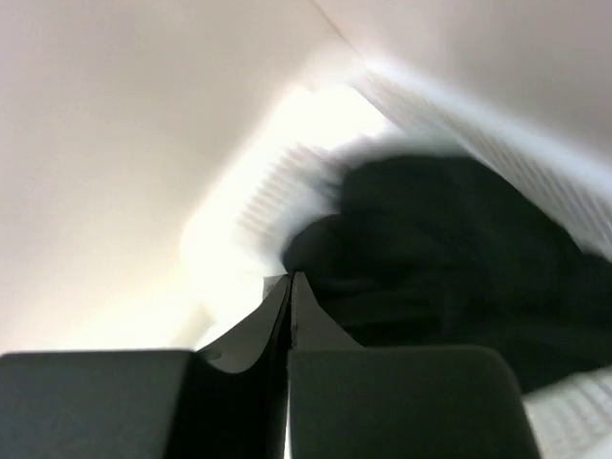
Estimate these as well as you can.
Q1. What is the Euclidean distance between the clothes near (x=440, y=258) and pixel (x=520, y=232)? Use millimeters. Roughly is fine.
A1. 59

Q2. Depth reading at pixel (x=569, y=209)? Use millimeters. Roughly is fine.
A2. 239

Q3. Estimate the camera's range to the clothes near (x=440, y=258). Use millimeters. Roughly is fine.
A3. 295

